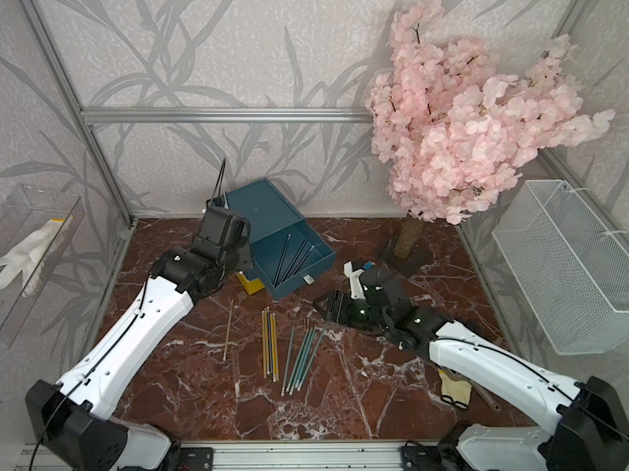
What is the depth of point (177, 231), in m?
1.195
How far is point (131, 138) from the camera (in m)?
1.031
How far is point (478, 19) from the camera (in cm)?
81.0
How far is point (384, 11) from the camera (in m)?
0.796
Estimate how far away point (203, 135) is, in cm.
102.9
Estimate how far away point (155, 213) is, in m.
1.260
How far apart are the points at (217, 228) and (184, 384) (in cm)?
50.8
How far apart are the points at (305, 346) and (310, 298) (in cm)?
15.4
